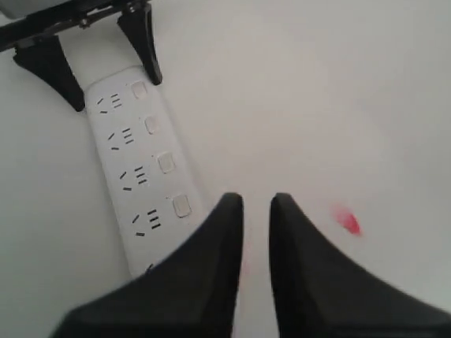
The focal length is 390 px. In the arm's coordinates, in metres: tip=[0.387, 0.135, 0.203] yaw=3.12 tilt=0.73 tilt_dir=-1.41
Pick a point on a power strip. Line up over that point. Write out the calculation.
Power strip: at (156, 199)
Spot straight below the gripper: (287, 266)
Error right in the image ≈ -0.110 m
Error up in the image ≈ 0.052 m
Image right, in the arm's axes = (cos(yaw), sin(yaw)) = (cos(3.12), sin(3.12)) = (-1.000, 0.022)
Image up, in the arm's axes = (-sin(yaw), cos(yaw)) = (-0.022, -1.000)
Move = error right × image right + error up × image up = -0.110 × (-1.000, 0.022) + 0.052 × (-0.022, -1.000) = (0.109, -0.054) m
New position = tip + move = (0.387, 0.135) + (0.109, -0.054) = (0.496, 0.081) m
Length of the move = √(0.109² + (-0.054)²) = 0.122 m
Lined up to begin with (within 0.02 m)? 0.122 ≥ 0.02, so no
